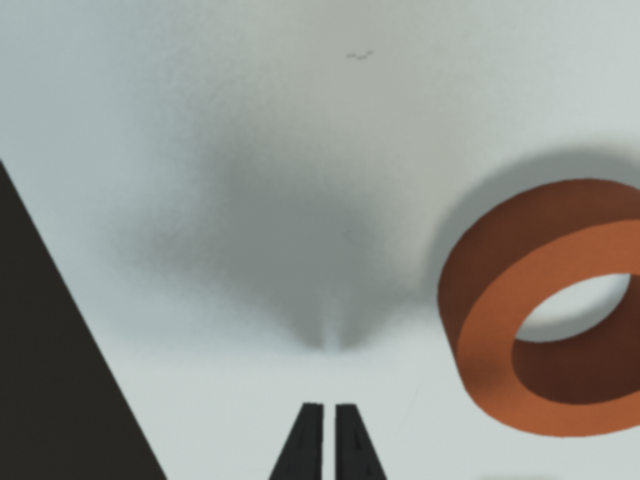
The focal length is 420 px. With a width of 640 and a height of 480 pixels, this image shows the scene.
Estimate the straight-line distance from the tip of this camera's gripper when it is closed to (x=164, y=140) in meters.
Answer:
0.07

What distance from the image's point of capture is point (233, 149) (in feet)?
0.28

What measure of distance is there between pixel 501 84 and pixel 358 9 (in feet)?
0.10

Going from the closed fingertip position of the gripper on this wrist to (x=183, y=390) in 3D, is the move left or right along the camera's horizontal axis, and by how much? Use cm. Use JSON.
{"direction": "left", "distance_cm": 4.0}

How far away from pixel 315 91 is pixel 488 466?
0.12 metres

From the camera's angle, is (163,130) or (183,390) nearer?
(163,130)

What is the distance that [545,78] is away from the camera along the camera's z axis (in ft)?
0.25

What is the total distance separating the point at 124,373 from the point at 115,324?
0.67 inches

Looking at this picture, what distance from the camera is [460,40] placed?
0.240 feet

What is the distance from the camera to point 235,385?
0.12m

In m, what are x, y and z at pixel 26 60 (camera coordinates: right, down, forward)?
(-0.054, -0.033, 0.078)

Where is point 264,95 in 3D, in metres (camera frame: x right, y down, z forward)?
(-0.010, -0.027, 0.079)

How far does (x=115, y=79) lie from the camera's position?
79 millimetres

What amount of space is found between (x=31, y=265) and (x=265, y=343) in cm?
26.5

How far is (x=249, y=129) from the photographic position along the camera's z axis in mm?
82

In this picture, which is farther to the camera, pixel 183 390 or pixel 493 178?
pixel 183 390

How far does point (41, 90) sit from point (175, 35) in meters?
0.03

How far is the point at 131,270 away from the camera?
99 millimetres

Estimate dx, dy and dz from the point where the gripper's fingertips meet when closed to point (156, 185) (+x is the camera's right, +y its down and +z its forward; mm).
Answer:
(-36, -50, -8)

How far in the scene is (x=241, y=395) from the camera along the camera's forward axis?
0.12m

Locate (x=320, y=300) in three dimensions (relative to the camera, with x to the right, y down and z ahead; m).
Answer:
(0.000, 0.014, 0.101)

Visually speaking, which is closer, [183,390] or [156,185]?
[156,185]

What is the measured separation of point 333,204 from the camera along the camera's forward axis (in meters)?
0.09

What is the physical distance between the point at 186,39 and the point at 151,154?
23mm
